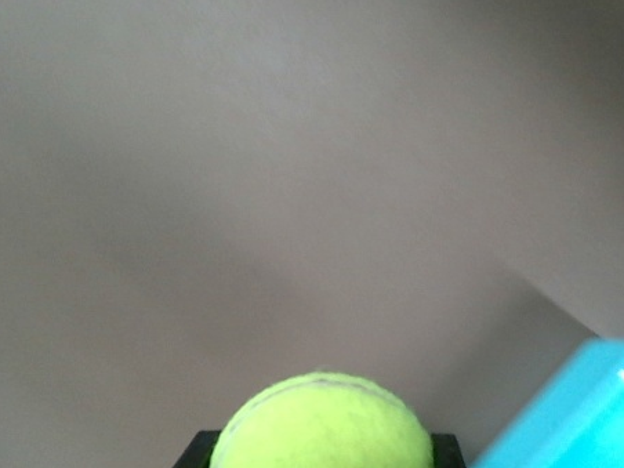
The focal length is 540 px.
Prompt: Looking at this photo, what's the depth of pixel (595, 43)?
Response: 320 mm.

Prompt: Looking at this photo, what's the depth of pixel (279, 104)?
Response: 364 mm.

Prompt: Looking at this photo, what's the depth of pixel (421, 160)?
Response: 339 mm.

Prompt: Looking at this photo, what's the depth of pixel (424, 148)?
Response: 339 mm.

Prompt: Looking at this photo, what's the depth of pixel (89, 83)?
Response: 398 mm.

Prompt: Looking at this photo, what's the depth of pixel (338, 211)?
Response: 349 mm.

